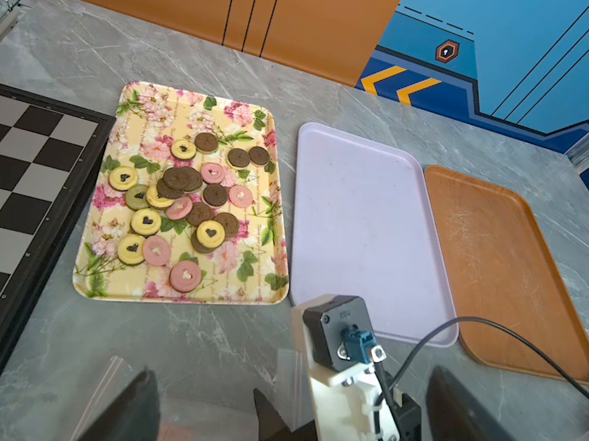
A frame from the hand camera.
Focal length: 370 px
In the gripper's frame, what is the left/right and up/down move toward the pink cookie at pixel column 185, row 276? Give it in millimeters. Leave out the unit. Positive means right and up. -114, -164
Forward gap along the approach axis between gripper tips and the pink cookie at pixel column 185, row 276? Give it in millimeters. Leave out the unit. 232
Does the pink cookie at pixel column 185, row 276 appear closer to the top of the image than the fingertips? yes
